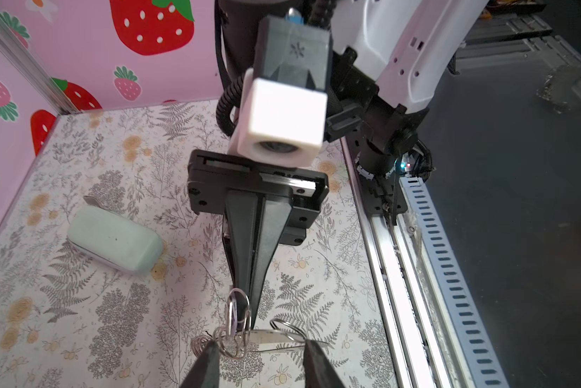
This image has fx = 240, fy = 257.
**Question:** Relative to the hand, does the pale grey-green oblong case at [114, 239] fall on the left or right?
**Answer:** left

**Question:** How much more must the gripper move forward for its fingers to be level with the pale grey-green oblong case at [114, 239] (centimeters)?
**Answer:** 27.7

